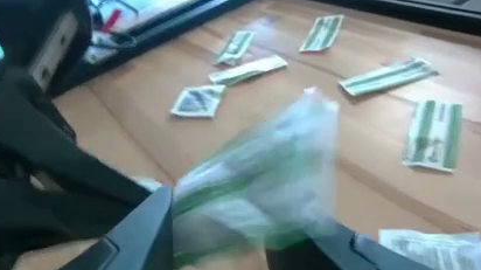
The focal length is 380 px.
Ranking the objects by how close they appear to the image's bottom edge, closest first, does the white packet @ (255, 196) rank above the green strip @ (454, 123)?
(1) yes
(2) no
1

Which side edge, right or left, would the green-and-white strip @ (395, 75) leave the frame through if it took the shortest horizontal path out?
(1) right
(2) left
1

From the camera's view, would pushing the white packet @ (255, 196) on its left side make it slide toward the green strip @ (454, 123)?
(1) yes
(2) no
1

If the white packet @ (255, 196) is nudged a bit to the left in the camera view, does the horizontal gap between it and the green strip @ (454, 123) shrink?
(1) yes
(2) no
2

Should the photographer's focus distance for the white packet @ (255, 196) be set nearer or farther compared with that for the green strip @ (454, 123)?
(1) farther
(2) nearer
2

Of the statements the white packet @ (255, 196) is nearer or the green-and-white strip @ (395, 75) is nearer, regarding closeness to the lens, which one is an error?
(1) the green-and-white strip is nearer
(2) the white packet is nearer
1

